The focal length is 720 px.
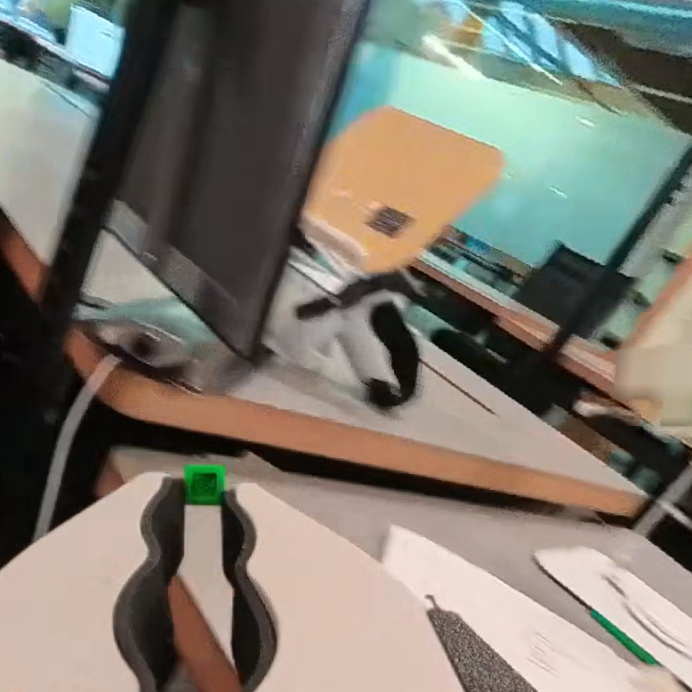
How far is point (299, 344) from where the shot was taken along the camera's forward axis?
67.5cm

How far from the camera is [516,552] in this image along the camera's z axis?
66.9cm

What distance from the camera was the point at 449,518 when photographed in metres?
0.670

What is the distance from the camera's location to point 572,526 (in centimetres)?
85.1
